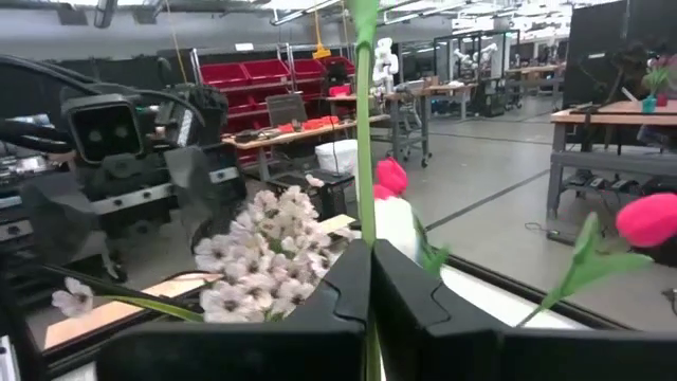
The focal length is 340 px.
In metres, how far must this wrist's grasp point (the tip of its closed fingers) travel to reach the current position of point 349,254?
0.020

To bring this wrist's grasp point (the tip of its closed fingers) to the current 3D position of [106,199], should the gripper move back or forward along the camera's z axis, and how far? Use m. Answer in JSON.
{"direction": "forward", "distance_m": 0.137}

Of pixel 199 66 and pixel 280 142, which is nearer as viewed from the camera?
pixel 280 142

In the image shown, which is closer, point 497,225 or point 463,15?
point 497,225

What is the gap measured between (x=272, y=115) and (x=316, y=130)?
57.4cm

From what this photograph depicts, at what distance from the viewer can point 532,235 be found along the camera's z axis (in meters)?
2.491

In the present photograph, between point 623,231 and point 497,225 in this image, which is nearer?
point 623,231

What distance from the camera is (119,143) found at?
0.881 ft

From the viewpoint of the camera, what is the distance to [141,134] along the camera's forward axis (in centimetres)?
27.8

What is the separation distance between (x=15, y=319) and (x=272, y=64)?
14.401ft

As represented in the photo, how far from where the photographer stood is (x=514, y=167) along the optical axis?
3.909 metres

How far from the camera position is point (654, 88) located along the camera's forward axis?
211.5cm

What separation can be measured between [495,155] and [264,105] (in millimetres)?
3014

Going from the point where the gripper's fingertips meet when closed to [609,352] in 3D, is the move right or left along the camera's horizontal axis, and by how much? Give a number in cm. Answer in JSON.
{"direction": "right", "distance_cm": 1.7}

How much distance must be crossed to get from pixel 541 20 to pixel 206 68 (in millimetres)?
5022

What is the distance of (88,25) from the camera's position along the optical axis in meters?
3.835

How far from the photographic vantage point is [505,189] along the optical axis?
10.869 ft

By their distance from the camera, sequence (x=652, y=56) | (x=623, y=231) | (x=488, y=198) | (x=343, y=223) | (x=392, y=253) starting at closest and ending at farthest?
(x=392, y=253)
(x=623, y=231)
(x=343, y=223)
(x=652, y=56)
(x=488, y=198)

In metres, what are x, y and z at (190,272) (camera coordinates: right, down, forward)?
(-0.356, 0.192, 0.811)

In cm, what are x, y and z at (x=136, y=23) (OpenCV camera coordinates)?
(-242.5, -200.5, 403.1)

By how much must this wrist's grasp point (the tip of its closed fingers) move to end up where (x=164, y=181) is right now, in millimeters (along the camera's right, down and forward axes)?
(-151, -27, 163)

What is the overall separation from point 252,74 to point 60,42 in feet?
6.785

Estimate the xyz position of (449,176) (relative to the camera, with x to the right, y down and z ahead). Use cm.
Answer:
(123.2, -18.0, 387.2)

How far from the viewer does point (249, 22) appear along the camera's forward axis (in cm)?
457.1

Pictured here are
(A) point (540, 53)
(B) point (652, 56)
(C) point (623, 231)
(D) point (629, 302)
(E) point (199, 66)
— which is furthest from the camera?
(A) point (540, 53)

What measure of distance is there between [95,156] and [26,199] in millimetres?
59

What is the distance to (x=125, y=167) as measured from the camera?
0.843 feet
